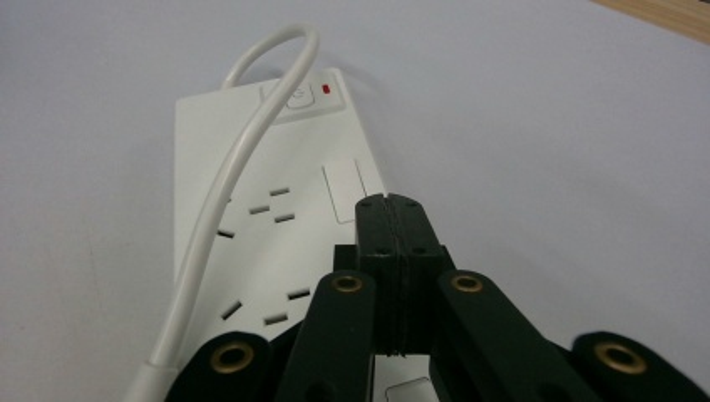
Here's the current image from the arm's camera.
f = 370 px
I need to know which is nearer the camera, pixel (67,62) or pixel (417,252).
[a] pixel (67,62)
[b] pixel (417,252)
=> [b]
How far back from the lens is the small red indicator @ (325,86)?
[a] 35.9 centimetres
[b] 4.2 centimetres
[c] 8.6 centimetres
[d] 17.6 centimetres
=> [d]
Depth-wise, which is further back, pixel (250,319) or pixel (407,171)?
[a] pixel (407,171)
[b] pixel (250,319)
=> [a]
